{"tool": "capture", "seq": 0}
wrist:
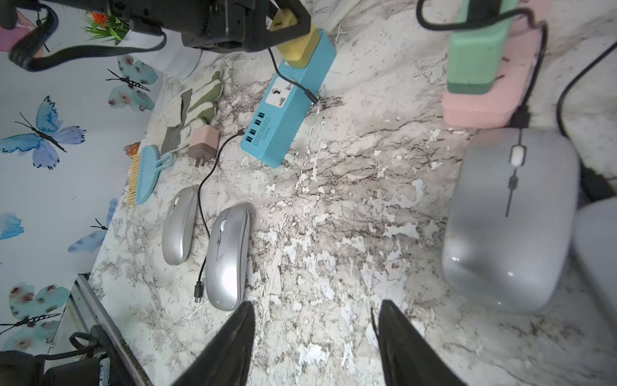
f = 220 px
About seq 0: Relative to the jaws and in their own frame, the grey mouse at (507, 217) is 118 millimeters right, 17 millimeters up and 48 millimeters forward.
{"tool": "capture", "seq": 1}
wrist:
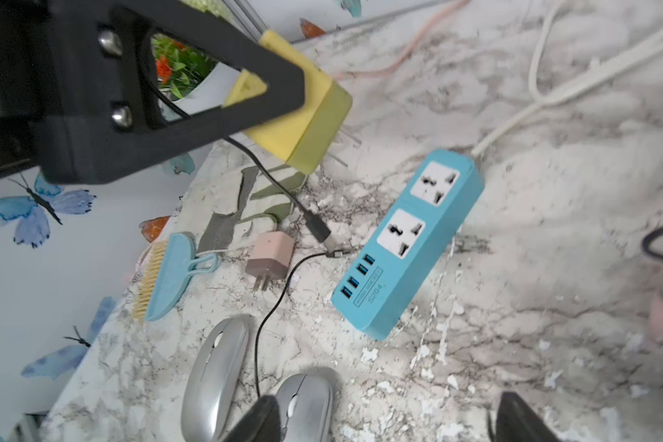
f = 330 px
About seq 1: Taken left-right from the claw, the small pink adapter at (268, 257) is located 119 millimeters left.
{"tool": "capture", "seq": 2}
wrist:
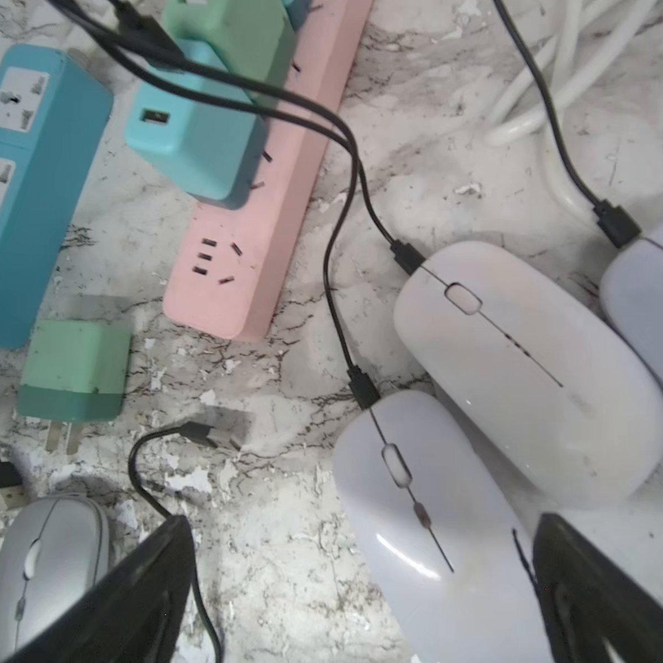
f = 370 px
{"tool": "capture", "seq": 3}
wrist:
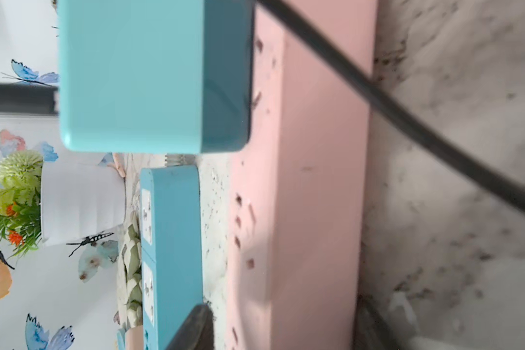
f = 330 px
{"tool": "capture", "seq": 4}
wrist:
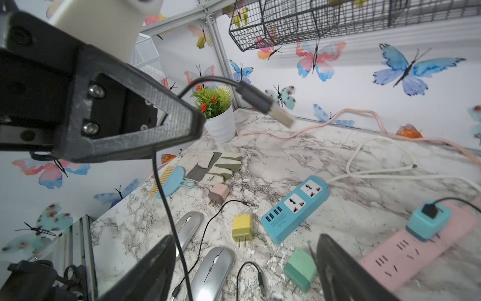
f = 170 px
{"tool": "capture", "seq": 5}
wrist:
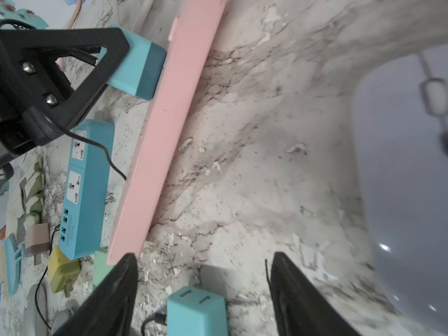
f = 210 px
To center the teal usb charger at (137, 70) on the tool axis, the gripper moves 44 millimeters left and 67 millimeters up.
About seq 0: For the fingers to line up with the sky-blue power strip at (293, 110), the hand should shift 21 millimeters left.
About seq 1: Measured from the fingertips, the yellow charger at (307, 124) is 109 millimeters away.
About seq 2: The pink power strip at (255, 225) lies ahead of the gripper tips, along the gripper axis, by 103 millimeters.
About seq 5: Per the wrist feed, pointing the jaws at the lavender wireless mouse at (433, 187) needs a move up.
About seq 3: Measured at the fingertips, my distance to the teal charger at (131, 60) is 77 millimeters.
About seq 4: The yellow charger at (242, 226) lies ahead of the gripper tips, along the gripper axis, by 186 millimeters.
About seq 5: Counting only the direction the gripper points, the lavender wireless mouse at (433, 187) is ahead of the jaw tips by 6 millimeters.
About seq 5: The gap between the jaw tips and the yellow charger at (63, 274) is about 270 millimeters.
